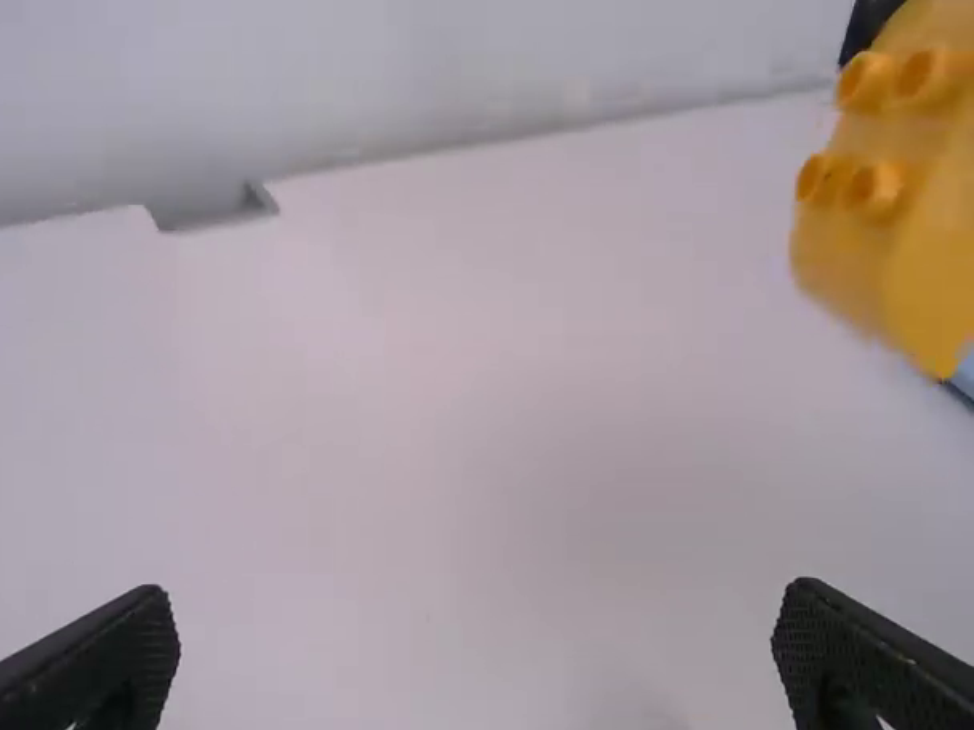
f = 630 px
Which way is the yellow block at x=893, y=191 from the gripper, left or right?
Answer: Right.
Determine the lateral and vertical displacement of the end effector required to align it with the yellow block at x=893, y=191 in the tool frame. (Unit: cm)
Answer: 6.5 cm right; 5.8 cm up.
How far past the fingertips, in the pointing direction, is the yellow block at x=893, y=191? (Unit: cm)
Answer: Approximately 3.0 cm.
